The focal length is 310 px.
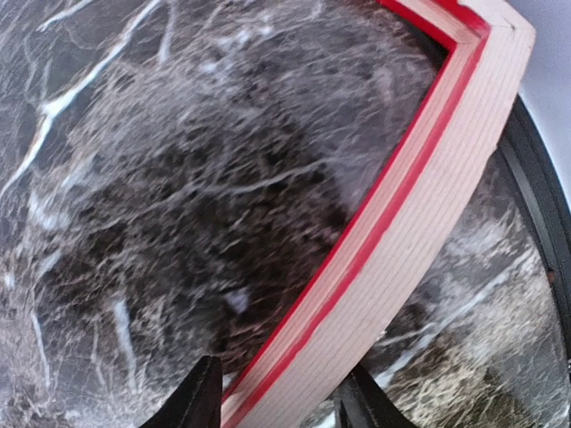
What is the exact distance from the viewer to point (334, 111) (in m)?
0.090

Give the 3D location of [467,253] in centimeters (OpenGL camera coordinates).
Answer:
(6.5, -1.4, -9.1)

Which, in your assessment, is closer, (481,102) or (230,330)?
(481,102)

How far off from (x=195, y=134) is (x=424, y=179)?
6.9 cm

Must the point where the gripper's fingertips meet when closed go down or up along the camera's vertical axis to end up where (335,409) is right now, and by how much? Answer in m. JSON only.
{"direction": "down", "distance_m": 0.020}

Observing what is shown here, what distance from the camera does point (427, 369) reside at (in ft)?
0.311

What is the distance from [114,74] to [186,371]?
111mm

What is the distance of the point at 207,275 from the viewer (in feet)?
0.313

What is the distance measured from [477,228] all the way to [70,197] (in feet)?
0.481

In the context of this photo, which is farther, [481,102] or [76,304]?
[76,304]

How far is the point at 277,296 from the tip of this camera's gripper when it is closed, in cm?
2.6

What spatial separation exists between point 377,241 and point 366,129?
0.036 metres

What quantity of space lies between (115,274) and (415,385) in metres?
0.118

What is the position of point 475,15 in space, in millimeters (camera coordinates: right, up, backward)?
(65, 65, -71)

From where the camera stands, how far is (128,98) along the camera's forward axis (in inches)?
3.63

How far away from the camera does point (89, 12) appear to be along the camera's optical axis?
90mm

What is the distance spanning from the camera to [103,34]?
0.298ft

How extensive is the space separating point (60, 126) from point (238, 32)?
0.249 ft

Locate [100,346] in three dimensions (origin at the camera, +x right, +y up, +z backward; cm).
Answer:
(-7.1, -5.3, -10.0)

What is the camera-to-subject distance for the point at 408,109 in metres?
0.089

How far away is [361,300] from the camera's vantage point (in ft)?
0.254

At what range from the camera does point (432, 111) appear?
8.2 cm

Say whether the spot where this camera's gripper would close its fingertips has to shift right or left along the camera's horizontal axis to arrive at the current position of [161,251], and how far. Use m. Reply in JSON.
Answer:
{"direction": "left", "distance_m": 0.038}

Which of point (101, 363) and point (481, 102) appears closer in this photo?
point (481, 102)

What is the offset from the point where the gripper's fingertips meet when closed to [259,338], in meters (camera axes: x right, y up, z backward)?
(-0.006, 0.011, -0.003)
